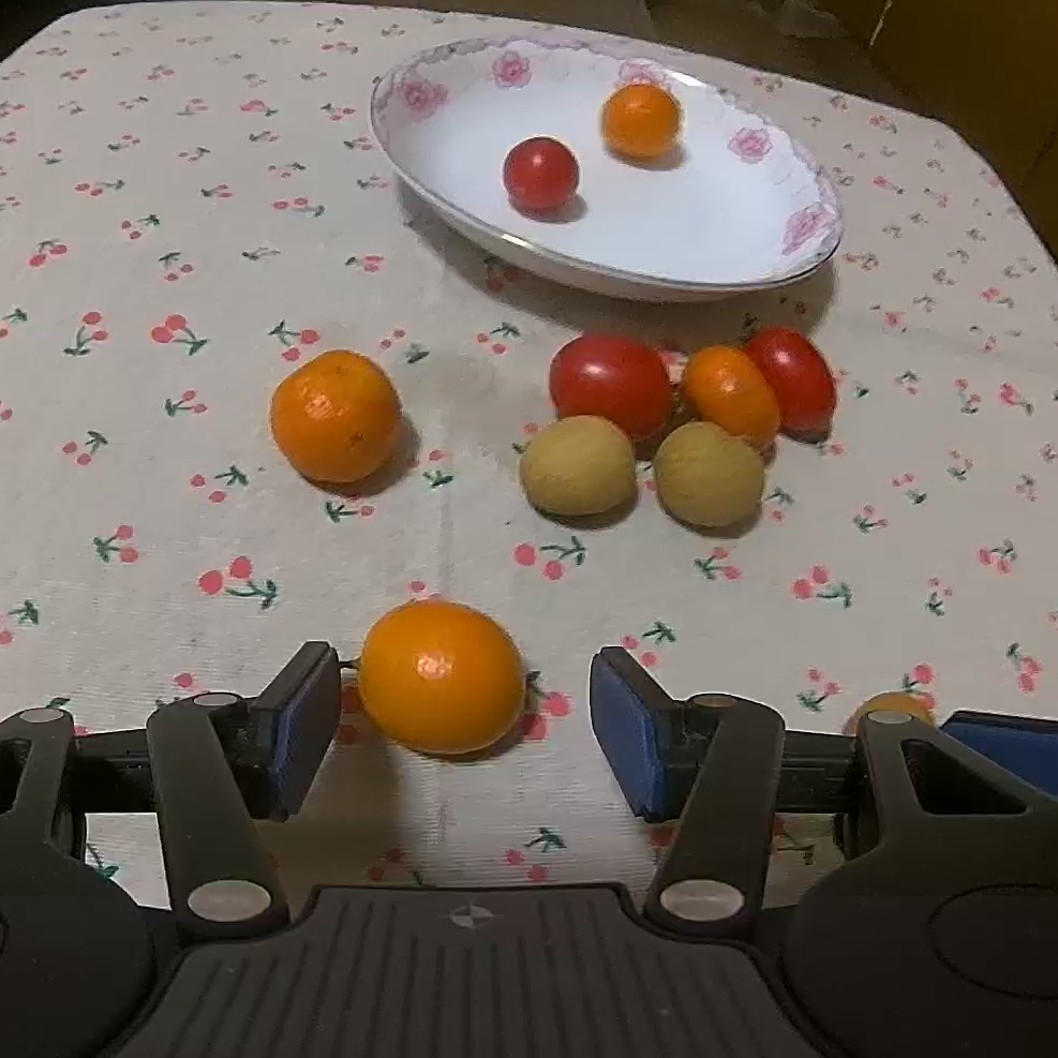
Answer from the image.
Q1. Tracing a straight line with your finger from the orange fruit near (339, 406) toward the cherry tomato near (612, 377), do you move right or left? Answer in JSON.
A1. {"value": "right"}

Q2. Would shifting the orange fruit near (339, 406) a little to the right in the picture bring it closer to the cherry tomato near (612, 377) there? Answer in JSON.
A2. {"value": "yes"}

